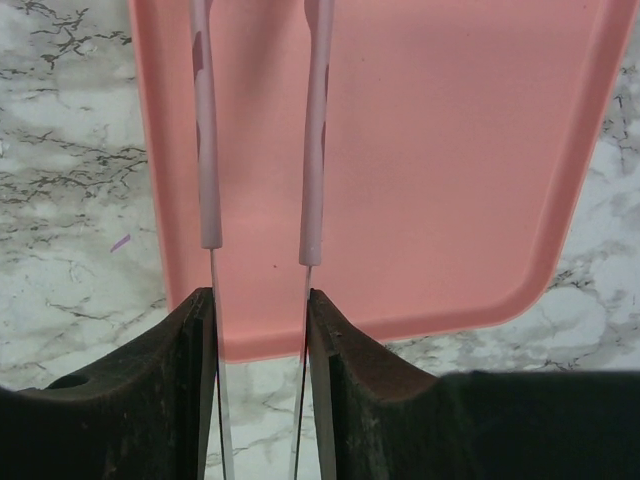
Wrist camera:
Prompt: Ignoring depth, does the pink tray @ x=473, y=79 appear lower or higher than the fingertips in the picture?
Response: higher

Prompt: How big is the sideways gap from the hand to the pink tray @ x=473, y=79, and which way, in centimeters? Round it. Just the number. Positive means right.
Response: 10

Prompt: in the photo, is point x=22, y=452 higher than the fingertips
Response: no

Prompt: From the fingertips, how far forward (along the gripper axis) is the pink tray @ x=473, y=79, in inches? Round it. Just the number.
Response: 4

